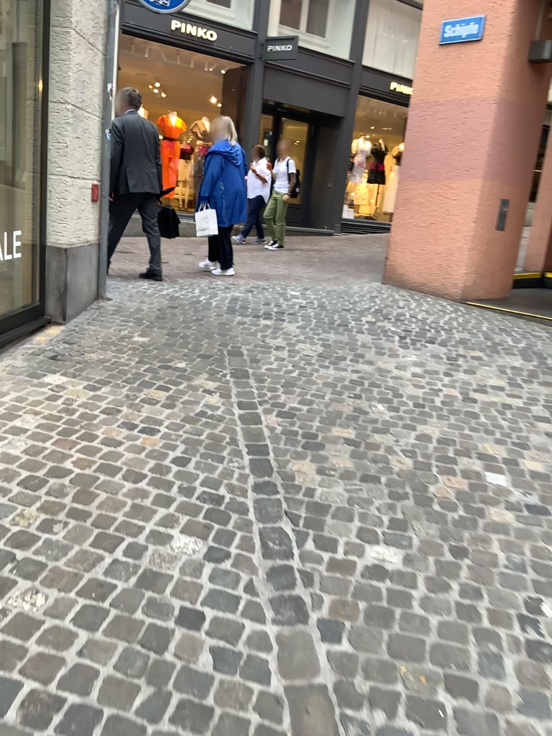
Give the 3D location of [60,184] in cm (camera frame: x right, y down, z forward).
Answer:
(-140, -115, 402)

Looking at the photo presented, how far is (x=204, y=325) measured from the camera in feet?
15.2

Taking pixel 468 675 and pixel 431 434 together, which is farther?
pixel 431 434

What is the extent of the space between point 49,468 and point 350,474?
4.12 ft

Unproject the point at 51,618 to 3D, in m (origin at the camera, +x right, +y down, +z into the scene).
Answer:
(-0.62, 0.71, 1.70)

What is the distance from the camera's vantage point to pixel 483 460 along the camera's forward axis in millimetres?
2908

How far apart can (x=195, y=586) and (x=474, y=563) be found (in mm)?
977

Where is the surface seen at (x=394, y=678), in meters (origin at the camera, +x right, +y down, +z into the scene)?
(0.32, 0.86, 1.67)

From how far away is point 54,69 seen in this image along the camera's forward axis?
153 inches

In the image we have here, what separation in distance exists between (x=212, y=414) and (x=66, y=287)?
1.73 metres

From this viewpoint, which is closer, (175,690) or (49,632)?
(175,690)

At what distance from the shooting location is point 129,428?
286 cm

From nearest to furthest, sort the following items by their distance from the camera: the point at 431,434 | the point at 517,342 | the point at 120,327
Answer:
1. the point at 431,434
2. the point at 120,327
3. the point at 517,342

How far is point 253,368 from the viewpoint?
3.86 m

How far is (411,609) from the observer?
6.31ft

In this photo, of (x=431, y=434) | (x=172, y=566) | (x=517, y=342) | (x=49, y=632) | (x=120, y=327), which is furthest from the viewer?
(x=517, y=342)

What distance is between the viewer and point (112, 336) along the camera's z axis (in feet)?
13.5

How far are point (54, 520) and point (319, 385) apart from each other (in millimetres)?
1903

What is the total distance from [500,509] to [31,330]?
307 cm

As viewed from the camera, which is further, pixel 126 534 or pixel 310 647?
pixel 126 534

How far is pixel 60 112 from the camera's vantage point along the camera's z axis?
394 centimetres

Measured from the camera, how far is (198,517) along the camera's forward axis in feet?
7.46

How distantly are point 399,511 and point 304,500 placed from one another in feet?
1.24
